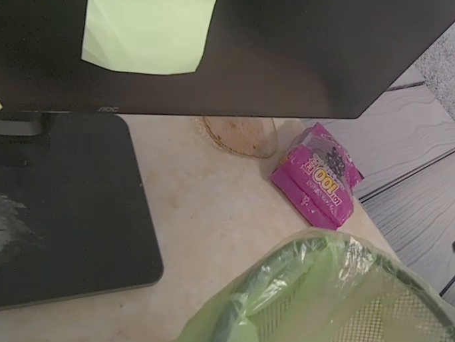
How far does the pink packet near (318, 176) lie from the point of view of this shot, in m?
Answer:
0.665 m
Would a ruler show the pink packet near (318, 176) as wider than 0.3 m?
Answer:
no
